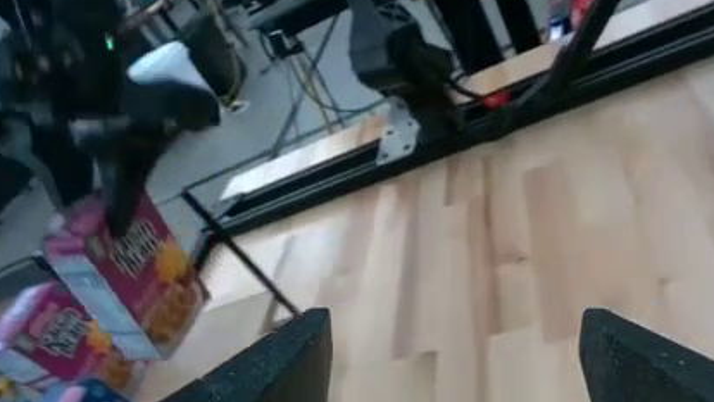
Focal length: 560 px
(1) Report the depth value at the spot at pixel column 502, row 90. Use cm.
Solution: about 65.1 cm
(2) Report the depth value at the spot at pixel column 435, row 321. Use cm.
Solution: about 46.8 cm
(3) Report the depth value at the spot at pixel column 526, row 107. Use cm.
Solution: about 60.6 cm
